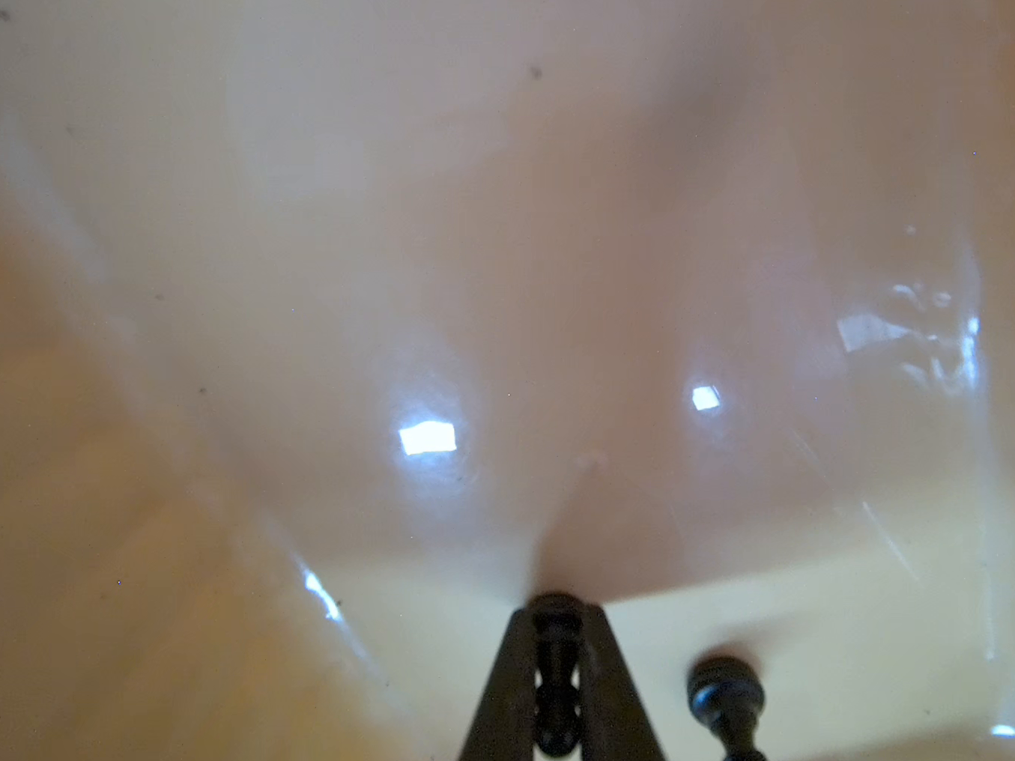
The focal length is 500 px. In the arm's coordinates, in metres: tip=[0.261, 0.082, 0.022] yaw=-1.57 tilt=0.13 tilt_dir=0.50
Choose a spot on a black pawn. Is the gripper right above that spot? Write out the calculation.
Black pawn: at (726, 691)
Going straight down, the gripper lands at: (549, 597)
Error right in the image ≈ 0.036 m
Error up in the image ≈ -0.016 m
Image right, in the arm's axes = (cos(yaw), sin(yaw)) = (cos(-1.57), sin(-1.57)) = (0.001, -1.000)
Image up, in the arm's axes = (-sin(yaw), cos(yaw)) = (1.000, 0.001)
Move = error right · image right + error up · image up = 0.036 · (0.001, -1.000) + (-0.016) · (1.000, 0.001) = (-0.016, -0.036) m
New position = tip + move = (0.261, 0.082) + (-0.016, -0.036) = (0.245, 0.046) m
Distance to move = √((-0.016)² + (-0.036)²) = 0.039 m
Lined up (within 0.02 m)? 0.039 ≥ 0.02, so no
